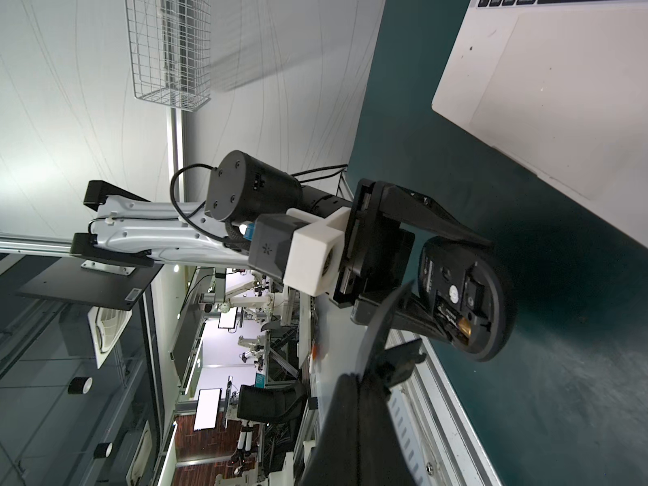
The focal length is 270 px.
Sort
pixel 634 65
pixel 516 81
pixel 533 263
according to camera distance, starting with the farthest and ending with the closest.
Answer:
pixel 516 81, pixel 533 263, pixel 634 65

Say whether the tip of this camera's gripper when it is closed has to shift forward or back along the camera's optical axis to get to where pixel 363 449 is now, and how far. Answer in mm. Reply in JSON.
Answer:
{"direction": "back", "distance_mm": 38}

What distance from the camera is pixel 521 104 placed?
0.193 meters

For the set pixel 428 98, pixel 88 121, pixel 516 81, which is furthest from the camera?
pixel 88 121

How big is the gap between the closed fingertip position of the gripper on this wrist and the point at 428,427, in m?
0.221

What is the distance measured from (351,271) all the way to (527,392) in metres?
0.140

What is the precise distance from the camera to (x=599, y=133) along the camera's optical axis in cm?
14.1

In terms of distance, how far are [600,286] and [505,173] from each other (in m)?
0.102

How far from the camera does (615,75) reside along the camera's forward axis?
5.32 inches

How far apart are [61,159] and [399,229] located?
77.8 centimetres

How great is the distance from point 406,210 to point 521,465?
17.4cm

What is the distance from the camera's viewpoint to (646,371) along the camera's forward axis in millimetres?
116

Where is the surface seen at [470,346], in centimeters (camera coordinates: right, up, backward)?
(8.1, -5.3, -14.3)

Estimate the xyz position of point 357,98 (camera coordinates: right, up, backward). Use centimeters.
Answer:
(7.9, 30.8, -61.2)

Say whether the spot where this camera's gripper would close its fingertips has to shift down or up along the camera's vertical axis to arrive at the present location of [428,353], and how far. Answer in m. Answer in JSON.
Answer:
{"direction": "down", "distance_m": 0.058}

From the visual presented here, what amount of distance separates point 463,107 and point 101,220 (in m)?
0.444

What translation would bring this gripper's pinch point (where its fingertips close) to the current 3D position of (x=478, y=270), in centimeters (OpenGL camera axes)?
(7.4, 3.5, -4.5)

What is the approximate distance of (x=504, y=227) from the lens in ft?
0.664

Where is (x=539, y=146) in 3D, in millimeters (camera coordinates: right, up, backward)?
(152, 64, -176)

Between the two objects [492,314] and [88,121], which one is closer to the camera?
[492,314]

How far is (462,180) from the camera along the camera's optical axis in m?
0.253

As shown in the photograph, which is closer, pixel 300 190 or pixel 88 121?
pixel 300 190

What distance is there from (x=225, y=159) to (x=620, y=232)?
0.280 metres

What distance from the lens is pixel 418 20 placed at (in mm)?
382

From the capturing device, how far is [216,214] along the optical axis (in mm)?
251

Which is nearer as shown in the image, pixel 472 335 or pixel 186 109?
pixel 472 335

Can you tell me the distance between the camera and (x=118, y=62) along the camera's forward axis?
563 millimetres
